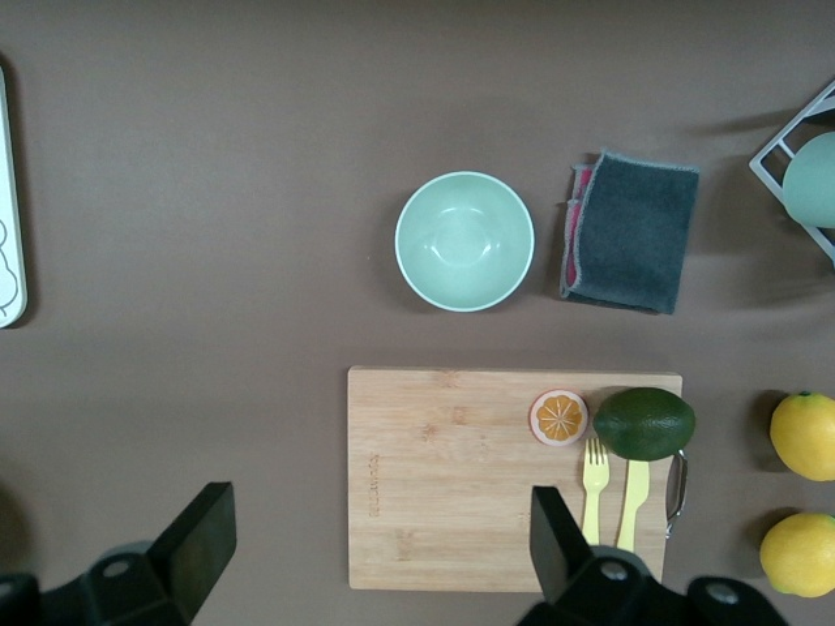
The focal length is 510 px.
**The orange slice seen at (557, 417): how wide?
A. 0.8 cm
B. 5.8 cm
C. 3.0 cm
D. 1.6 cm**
B.

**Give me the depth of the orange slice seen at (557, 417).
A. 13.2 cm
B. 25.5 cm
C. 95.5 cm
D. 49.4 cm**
D.

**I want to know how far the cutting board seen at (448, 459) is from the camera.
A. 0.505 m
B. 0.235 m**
A.

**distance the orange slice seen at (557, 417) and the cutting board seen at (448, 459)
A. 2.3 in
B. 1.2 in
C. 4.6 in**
C.

